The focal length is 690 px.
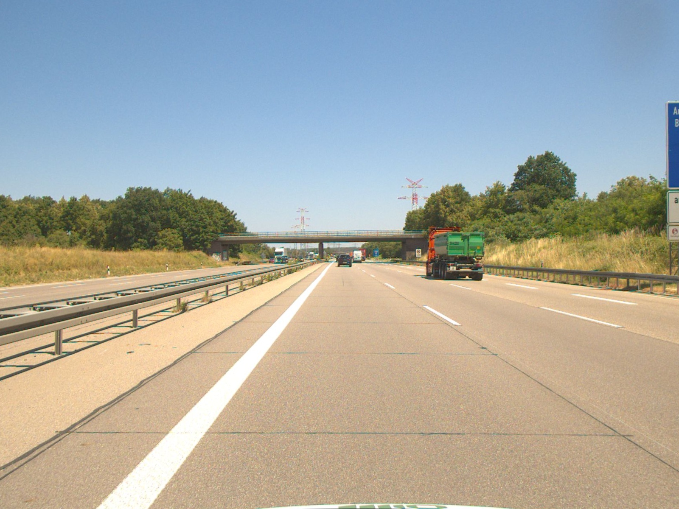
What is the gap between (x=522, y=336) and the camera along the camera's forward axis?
43.5ft

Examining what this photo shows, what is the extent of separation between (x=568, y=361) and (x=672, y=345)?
321cm

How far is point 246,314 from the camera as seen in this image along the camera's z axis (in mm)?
17883

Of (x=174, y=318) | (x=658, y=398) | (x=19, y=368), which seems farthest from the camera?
(x=174, y=318)

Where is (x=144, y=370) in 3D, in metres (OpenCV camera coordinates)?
(-2.54, 1.45, 9.03)

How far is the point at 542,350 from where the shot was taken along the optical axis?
11255mm

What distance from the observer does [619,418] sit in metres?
6.57

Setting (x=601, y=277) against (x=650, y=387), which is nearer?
(x=650, y=387)

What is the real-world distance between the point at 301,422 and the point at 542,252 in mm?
54437

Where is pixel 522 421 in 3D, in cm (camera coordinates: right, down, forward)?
(172, 150, 642)

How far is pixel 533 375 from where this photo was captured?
29.0 ft

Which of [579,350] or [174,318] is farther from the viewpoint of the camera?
[174,318]

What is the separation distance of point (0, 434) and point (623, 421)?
18.3ft

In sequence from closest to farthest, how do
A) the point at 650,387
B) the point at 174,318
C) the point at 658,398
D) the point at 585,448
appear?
the point at 585,448 < the point at 658,398 < the point at 650,387 < the point at 174,318

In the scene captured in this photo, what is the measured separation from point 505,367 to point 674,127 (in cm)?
2800

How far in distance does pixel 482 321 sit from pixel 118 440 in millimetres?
11841

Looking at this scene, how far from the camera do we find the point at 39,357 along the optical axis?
10.4 m

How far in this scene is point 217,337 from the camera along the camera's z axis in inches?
504

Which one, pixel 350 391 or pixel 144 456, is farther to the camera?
pixel 350 391

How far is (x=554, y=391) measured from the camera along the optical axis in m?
7.81

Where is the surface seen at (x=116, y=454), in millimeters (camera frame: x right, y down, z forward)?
(-1705, 1460, 5306)

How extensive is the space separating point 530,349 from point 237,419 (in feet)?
21.0

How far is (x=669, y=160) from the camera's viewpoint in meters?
32.7
